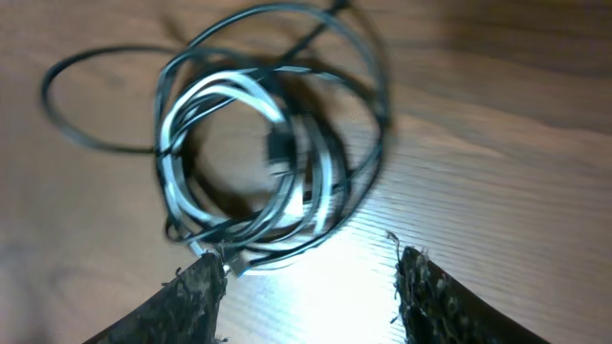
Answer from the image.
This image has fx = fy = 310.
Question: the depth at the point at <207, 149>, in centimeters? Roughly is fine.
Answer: about 23 centimeters

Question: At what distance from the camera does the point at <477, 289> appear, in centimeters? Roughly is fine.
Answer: about 18 centimeters

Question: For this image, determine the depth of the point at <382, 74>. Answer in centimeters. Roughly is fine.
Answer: about 18 centimeters

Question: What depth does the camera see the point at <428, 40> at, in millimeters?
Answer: about 168 millimeters

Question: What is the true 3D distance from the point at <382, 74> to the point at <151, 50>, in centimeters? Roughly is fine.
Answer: about 17 centimeters

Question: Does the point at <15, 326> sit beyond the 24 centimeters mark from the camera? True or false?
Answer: true

